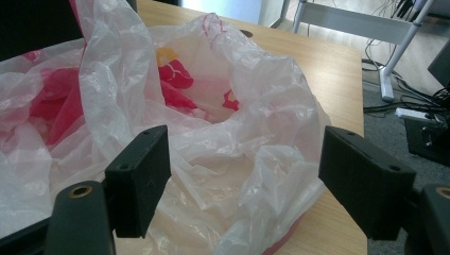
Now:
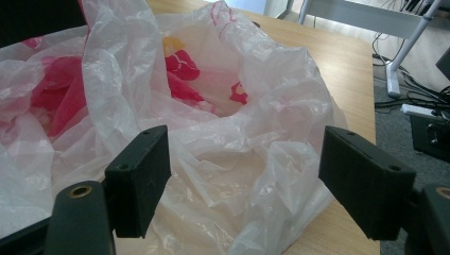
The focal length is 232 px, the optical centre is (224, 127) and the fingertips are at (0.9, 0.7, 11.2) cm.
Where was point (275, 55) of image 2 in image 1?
[263, 64]
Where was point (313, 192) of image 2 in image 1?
[299, 193]
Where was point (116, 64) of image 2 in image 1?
[111, 75]
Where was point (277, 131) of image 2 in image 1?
[266, 135]
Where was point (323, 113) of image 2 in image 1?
[308, 117]
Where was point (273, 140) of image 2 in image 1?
[262, 144]
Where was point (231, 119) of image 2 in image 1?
[223, 125]
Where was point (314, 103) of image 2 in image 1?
[300, 108]
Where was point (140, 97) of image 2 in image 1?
[135, 105]
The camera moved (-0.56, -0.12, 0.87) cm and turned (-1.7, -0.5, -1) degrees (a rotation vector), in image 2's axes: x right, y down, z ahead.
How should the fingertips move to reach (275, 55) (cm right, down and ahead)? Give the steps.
Same point in image 1: (263, 64)
Lens distortion: small
With the camera's turn undone = (263, 64) rotated by (1.7, 0.5, 1) degrees = (267, 57)
Parallax in x = 267 - 275 = -8 px, too small to triangulate
Depth ~ 19.1 cm
Right of the camera = (x - centre x) * depth / focal length = (275 - 224) * 19.1 / 232 = 4.2 cm
Down from the camera = (y - centre y) * depth / focal length = (55 - 127) * 19.1 / 232 = -5.9 cm
From the fingertips = (right, down, depth) - fingertips = (4.2, -5.9, 19.1) - (0.9, 0.7, 11.2) = (3.3, -6.6, 7.9) cm
Between the fingers? no
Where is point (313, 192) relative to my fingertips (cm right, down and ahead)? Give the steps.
Same point in image 1: (299, 193)
Lens distortion: small, but the shift is too small to rely on once the turn is undone
Depth ~ 14.0 cm
Right of the camera = (x - centre x) * depth / focal length = (313 - 224) * 14.0 / 232 = 5.4 cm
Down from the camera = (y - centre y) * depth / focal length = (192 - 127) * 14.0 / 232 = 3.9 cm
From the fingertips = (right, down, depth) - fingertips = (5.4, 3.9, 14.0) - (0.9, 0.7, 11.2) = (4.5, 3.2, 2.8) cm
Between the fingers? no
